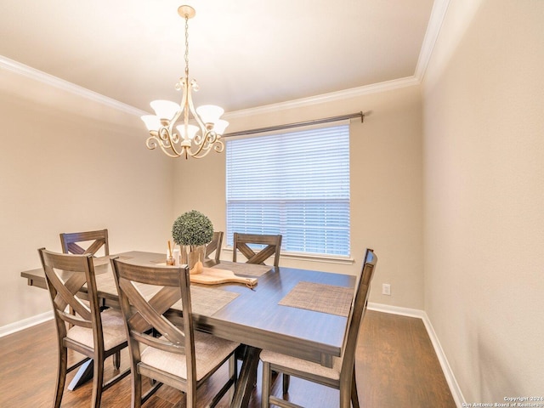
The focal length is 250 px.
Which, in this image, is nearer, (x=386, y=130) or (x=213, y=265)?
(x=213, y=265)

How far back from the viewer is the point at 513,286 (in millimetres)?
957

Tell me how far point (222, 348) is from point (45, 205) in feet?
8.69

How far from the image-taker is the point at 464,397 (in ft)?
4.80

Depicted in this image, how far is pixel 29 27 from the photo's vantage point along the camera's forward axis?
1.93 metres

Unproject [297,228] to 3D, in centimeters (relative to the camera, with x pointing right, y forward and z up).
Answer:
(34, 335, -33)

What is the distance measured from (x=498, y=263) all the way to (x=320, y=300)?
83cm

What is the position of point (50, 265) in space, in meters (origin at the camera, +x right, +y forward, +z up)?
(-1.23, 1.38, -0.34)

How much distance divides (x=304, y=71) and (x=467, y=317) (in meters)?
2.47

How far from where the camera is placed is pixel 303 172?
10.8 ft

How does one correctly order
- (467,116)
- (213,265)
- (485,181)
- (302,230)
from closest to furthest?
(485,181)
(467,116)
(213,265)
(302,230)

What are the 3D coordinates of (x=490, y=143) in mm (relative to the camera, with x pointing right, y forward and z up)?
(1013, 1156, 282)

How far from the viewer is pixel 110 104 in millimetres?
3301

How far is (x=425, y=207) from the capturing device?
2588 millimetres

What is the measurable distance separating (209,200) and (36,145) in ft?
6.74

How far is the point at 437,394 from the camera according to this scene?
64.3 inches

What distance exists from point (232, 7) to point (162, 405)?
8.77 feet

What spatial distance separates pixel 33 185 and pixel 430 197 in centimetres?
399

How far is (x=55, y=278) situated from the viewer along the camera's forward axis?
4.62ft

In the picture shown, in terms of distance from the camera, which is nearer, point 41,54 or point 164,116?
point 164,116

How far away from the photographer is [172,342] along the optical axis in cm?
117

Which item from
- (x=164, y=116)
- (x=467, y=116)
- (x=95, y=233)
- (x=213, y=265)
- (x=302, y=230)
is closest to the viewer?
(x=467, y=116)
